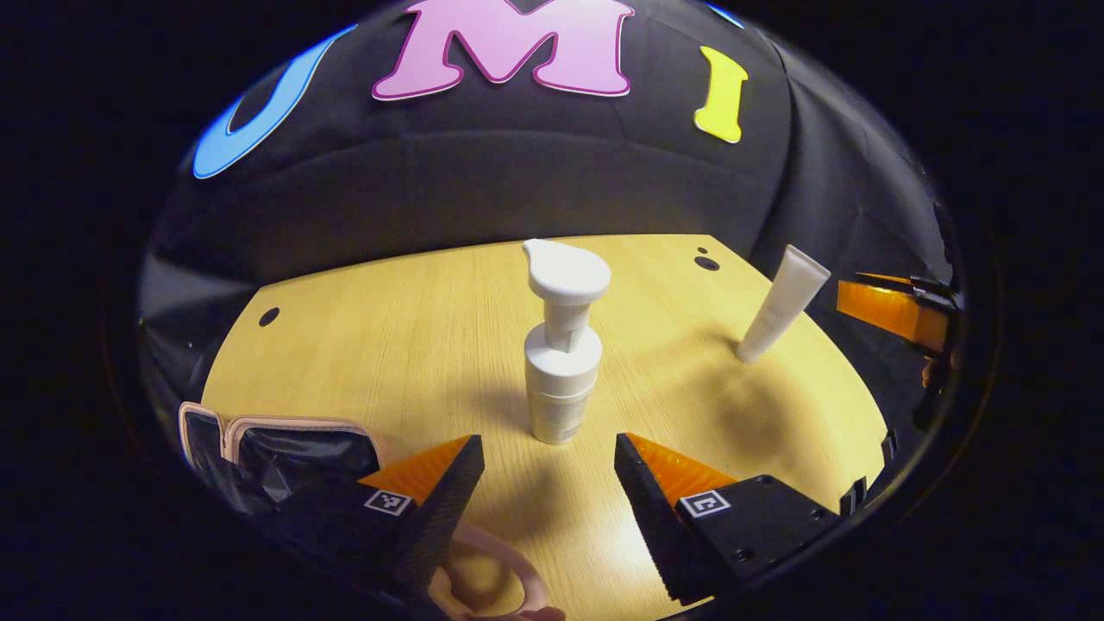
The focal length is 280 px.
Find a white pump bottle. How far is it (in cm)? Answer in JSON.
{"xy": [569, 270], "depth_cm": 11.6}
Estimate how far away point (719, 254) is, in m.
0.565
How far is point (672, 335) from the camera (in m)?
0.353
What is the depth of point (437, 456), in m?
0.112
